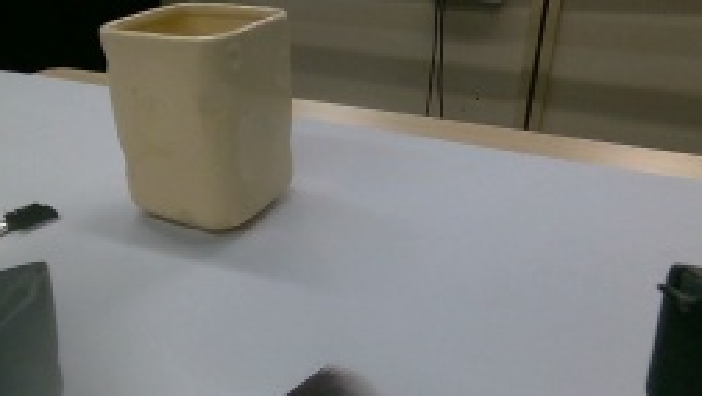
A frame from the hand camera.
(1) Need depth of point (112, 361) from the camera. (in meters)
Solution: Depth: 0.241 m.
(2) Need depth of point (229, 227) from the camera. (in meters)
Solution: Depth: 0.332 m.
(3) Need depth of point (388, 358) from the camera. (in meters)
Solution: Depth: 0.247 m.
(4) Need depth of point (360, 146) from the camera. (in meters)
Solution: Depth: 0.449 m.
